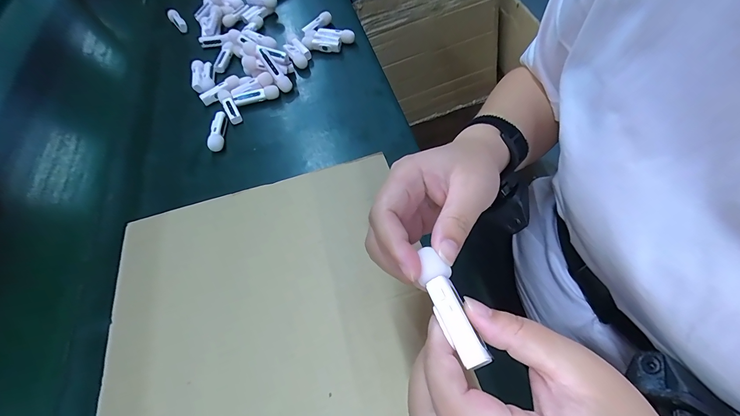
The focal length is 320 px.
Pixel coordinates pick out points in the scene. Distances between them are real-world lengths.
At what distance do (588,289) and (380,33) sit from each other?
572mm

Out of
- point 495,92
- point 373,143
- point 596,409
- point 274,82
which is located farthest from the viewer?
point 274,82

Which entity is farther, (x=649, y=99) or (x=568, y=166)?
(x=568, y=166)

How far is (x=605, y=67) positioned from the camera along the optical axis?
8.77 inches

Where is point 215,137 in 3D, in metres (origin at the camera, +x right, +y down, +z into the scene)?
(-0.206, -0.094, 0.430)

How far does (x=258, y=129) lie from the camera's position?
1.496 feet

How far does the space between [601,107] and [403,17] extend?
52.8cm

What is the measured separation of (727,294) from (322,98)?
463 mm

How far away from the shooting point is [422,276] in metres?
0.177

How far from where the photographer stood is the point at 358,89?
19.18 inches

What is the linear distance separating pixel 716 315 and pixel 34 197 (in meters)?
0.763

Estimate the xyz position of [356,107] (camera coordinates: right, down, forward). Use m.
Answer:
(-0.019, -0.143, 0.462)

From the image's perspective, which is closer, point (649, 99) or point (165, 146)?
point (649, 99)

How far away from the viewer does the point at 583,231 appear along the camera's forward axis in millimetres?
264

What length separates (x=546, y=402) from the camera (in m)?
0.143

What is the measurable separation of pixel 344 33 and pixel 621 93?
0.432m

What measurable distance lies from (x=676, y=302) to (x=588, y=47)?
183 millimetres

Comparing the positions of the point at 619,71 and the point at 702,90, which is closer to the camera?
the point at 702,90

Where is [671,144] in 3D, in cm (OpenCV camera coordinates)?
(18.0, -3.8, 19.3)

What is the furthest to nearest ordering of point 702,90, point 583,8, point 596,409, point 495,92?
point 495,92, point 583,8, point 702,90, point 596,409

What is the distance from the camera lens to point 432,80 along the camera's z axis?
28.85 inches

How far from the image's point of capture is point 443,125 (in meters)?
0.552

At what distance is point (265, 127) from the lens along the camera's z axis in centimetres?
45.8
